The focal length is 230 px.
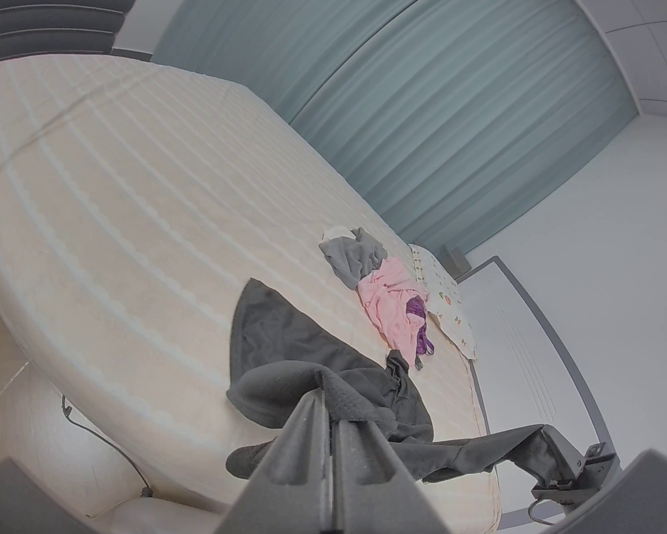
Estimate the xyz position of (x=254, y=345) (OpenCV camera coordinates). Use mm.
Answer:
(-116, 115, 317)

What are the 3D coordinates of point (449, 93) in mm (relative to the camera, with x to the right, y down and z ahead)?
(775, -1166, 1227)

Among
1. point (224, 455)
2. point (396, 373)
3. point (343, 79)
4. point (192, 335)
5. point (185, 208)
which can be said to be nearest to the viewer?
point (224, 455)

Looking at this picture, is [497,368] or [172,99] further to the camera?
[497,368]

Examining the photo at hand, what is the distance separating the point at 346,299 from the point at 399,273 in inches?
8.87

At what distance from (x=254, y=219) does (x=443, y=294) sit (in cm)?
89.1

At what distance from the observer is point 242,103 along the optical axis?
0.929 metres

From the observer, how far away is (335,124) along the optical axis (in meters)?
1.490

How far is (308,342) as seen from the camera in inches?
15.68

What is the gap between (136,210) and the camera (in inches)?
11.28

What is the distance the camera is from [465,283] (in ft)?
4.794

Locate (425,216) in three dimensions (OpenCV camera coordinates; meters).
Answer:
(0.707, -0.397, 1.701)

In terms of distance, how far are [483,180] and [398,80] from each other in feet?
3.026

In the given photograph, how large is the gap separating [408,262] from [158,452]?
1.269 meters

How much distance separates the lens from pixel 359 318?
0.564 m

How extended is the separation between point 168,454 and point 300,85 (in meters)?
1.922

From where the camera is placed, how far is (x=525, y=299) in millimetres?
1009

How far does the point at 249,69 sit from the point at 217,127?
131.1 centimetres

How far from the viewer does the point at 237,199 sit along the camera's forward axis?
490mm

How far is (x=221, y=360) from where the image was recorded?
270mm

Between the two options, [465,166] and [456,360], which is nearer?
[456,360]

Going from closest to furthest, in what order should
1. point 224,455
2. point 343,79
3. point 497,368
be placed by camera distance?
1. point 224,455
2. point 497,368
3. point 343,79

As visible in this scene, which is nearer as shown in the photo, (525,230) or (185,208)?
(185,208)
